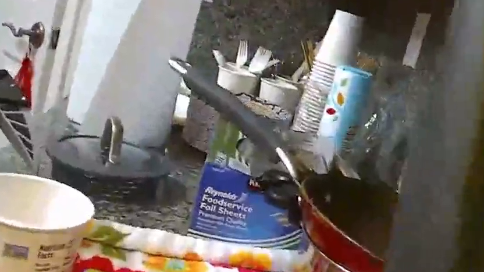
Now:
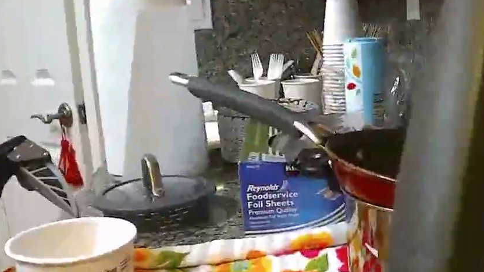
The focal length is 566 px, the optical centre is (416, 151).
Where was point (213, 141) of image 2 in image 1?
[179, 117]
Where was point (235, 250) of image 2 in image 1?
[175, 246]
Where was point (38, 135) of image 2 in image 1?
[4, 46]
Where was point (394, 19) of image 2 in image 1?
[389, 57]
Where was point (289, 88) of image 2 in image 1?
[267, 87]
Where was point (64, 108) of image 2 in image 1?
[38, 27]
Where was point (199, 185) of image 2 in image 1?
[152, 160]
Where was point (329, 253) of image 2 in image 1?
out of view
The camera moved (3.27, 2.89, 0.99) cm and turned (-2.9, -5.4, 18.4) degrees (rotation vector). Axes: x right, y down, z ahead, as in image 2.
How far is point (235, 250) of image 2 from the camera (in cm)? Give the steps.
Match in image 1: (175, 246)
Lens distortion: too large to triangulate
Depth ~ 57.1 cm
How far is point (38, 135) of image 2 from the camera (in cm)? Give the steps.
Match in image 1: (4, 46)
Lens distortion: too large to triangulate
Depth ~ 163.1 cm
